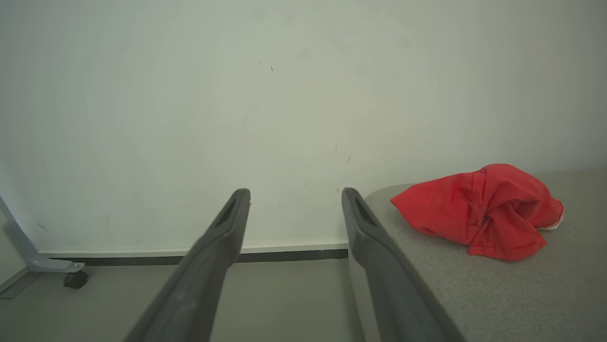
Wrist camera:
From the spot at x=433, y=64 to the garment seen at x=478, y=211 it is 40.0 cm.
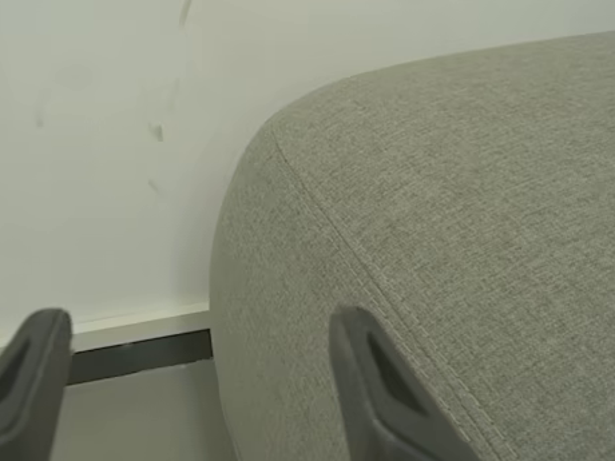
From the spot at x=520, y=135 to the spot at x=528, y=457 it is 15.3 cm.
